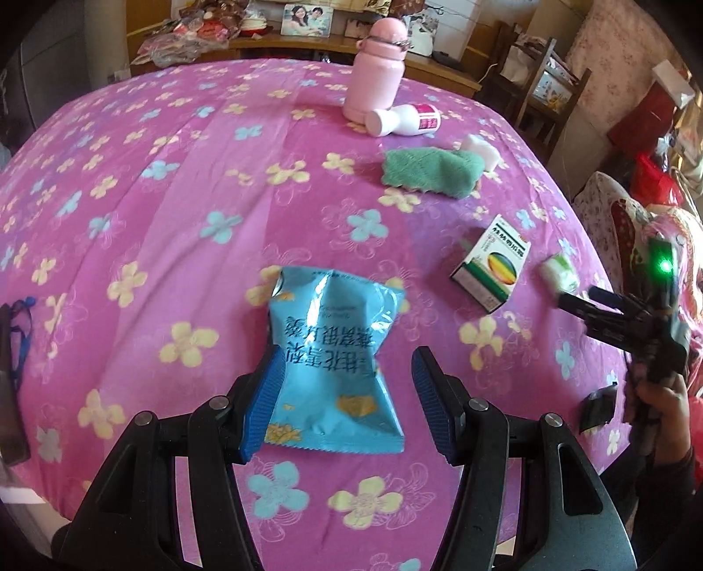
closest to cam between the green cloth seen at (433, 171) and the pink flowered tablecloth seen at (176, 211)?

pink flowered tablecloth

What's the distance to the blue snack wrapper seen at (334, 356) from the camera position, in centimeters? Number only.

15.4

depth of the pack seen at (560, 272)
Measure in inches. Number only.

9.4

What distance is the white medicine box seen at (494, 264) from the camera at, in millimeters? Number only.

210

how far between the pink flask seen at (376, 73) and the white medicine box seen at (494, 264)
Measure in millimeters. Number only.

277

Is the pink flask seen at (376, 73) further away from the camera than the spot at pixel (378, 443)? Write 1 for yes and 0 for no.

1

